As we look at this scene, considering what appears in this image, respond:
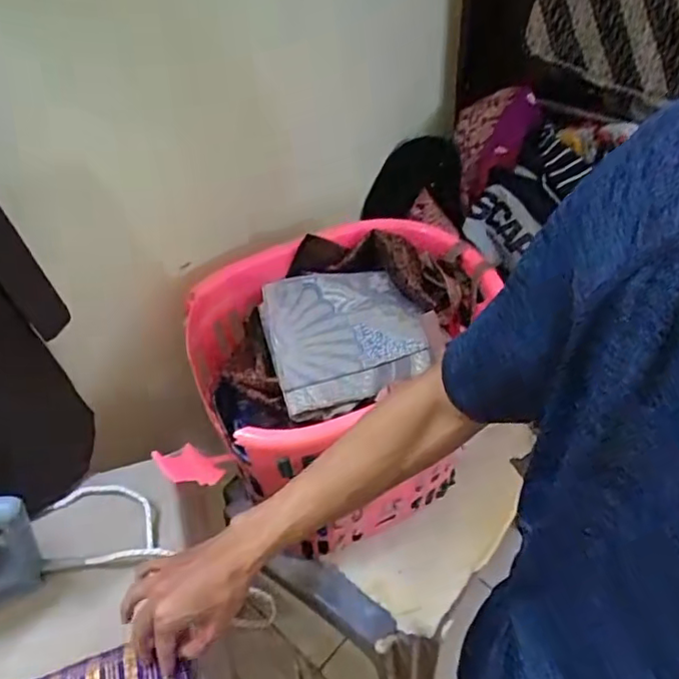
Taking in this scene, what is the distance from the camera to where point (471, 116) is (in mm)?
1161

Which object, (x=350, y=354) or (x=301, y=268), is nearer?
(x=350, y=354)

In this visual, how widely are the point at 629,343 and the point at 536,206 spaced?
872mm

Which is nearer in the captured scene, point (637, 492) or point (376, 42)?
point (637, 492)

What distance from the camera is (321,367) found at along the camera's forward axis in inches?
32.34

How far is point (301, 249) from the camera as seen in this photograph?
926mm

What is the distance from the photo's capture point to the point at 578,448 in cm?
35.2

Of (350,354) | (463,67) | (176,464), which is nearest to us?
(176,464)

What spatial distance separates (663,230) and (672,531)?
0.467 ft

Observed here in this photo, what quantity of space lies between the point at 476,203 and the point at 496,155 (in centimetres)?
9.0

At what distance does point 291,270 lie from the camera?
0.94 m

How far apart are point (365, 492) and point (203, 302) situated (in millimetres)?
447

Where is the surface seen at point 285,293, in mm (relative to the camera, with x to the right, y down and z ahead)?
(-82, -69, 920)

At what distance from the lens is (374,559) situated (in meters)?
1.02

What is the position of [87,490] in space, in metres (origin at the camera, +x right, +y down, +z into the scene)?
(-0.298, 0.178, 0.715)

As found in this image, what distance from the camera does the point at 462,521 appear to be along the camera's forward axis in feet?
3.50

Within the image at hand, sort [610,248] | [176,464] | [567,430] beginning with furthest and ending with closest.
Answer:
[176,464]
[567,430]
[610,248]

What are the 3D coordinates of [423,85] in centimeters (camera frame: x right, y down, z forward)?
(16.9, -51.3, 122.3)

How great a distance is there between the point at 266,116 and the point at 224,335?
378mm

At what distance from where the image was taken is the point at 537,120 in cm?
109.3

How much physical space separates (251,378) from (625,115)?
2.709 ft

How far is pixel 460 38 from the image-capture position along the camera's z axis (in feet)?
3.83

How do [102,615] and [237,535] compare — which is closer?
[237,535]
